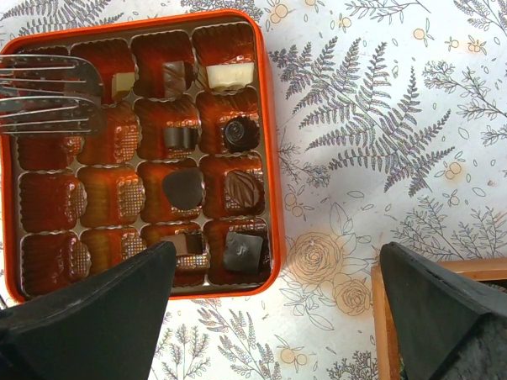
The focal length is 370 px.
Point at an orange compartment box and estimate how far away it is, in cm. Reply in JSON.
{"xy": [167, 180], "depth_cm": 26.6}
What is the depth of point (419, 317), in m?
0.109
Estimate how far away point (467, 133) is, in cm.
27.3
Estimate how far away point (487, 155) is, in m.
0.271
